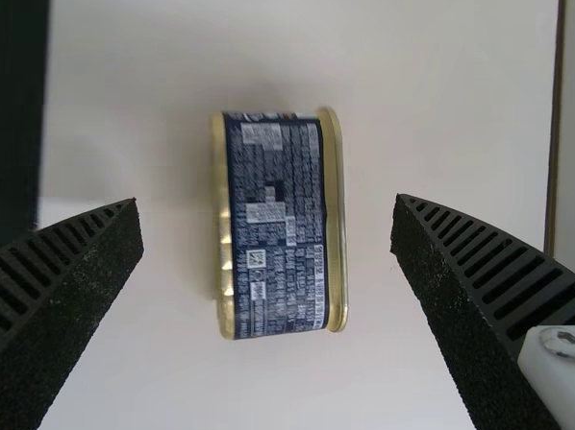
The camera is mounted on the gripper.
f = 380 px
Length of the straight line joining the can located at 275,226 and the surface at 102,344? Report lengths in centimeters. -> 11
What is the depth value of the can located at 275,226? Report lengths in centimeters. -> 14
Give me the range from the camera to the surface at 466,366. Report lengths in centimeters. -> 8
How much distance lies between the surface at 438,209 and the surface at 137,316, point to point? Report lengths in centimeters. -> 14
